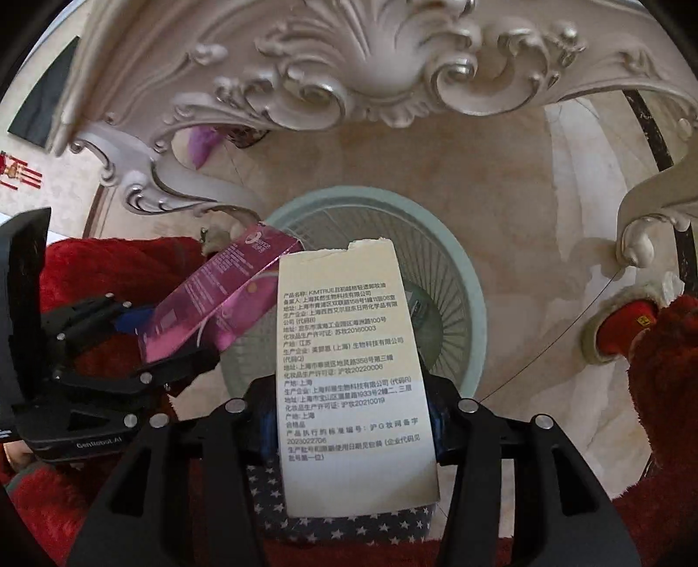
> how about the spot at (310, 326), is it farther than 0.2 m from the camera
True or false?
False.
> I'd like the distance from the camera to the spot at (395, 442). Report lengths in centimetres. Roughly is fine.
Looks like 7 cm.
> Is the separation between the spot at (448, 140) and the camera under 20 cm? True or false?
False.
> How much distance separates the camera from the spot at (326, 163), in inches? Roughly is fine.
Its depth is about 21 in.
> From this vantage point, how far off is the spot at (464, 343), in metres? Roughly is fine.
Approximately 0.18 m.
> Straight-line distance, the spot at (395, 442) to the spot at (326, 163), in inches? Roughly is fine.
Straight line: 22 in.
